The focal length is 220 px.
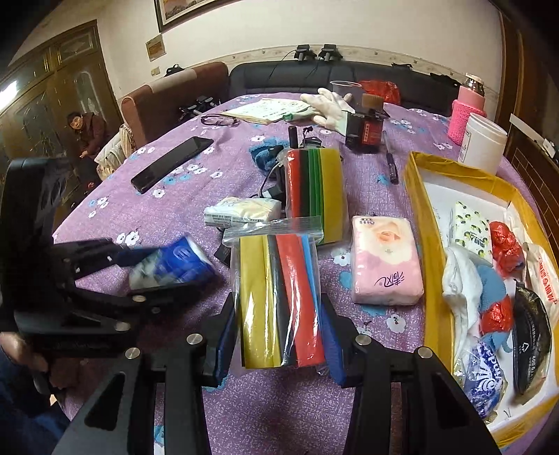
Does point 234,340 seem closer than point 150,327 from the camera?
Yes

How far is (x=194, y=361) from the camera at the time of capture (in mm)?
67

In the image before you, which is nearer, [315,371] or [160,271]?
[315,371]

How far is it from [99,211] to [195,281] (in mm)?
293

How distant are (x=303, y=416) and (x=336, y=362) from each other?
0.240 feet

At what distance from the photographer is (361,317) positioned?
0.473 feet

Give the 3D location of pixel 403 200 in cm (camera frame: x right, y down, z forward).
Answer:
(15.0, -4.9, 21.7)

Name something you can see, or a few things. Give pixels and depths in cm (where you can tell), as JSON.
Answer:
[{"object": "person", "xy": [87, 133]}, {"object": "white jar", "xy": [486, 144]}, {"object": "phone", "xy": [171, 165], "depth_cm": 31.9}, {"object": "white tissue pack", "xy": [241, 212], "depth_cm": 18.3}, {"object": "white glove", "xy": [328, 102], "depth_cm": 36.0}, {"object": "yellow box", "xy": [419, 196], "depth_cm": 17.6}]

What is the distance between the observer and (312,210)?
0.170 m

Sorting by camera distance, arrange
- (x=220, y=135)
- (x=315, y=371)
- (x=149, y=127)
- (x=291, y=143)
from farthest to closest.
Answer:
(x=149, y=127)
(x=220, y=135)
(x=291, y=143)
(x=315, y=371)

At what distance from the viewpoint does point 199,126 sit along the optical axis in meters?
0.462

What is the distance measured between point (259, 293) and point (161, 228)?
181 mm

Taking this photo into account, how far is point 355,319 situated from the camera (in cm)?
14.4

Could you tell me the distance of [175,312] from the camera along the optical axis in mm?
160

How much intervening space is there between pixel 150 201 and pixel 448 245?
0.377m

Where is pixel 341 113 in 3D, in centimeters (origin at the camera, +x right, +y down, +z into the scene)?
(12.5, -24.2, 34.1)

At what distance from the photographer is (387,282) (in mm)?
135

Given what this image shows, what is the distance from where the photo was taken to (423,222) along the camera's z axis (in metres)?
0.163
